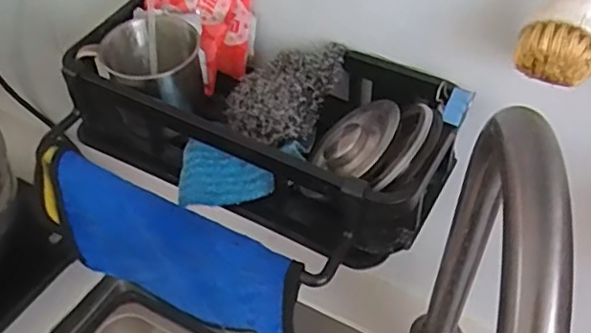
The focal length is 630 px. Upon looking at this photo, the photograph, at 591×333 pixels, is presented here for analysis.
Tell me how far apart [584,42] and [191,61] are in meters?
0.258

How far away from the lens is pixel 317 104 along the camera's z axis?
0.463m

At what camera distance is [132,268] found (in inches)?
18.90

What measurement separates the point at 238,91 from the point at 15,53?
0.414 m

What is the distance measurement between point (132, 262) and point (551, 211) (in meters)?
0.338

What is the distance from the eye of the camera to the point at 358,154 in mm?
415

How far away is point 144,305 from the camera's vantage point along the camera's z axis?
667mm

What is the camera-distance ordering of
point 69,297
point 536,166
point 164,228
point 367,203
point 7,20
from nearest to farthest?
point 536,166 < point 367,203 < point 164,228 < point 69,297 < point 7,20

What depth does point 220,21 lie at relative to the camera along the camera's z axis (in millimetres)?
496

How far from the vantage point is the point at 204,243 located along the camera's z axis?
1.331 feet

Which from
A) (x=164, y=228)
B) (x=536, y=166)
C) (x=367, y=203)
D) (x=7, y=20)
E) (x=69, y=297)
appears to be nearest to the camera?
(x=536, y=166)

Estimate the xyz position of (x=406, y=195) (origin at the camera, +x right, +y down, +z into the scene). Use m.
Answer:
(0.067, 0.018, 0.377)

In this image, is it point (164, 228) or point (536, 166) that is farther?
point (164, 228)

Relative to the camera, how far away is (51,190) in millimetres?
464

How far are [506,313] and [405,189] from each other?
174mm

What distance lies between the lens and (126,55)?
48.0 cm

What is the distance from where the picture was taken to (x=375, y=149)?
41.1 cm

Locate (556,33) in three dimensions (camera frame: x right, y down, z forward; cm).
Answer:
(13.8, -7.0, 33.2)

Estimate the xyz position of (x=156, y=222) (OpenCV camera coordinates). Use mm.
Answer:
(-94, 38, 426)

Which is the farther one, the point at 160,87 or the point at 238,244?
the point at 160,87

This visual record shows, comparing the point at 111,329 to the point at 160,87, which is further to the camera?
the point at 111,329

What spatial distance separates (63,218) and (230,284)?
0.502 feet

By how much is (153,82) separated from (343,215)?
0.569 feet
